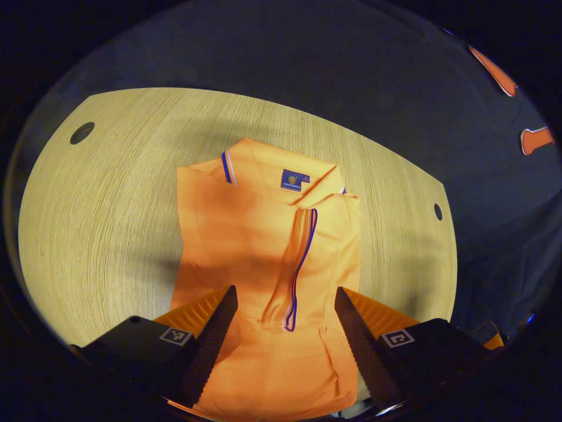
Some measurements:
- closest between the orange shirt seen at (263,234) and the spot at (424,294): The orange shirt seen at (263,234)
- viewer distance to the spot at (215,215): 20.0 centimetres
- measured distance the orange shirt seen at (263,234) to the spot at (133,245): 15.9 centimetres
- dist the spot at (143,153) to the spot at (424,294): 58.7 centimetres
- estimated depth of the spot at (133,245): 16.3 centimetres
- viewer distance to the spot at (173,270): 17.2 centimetres
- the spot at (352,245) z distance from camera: 24.4 centimetres
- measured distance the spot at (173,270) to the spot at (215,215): 8.5 centimetres
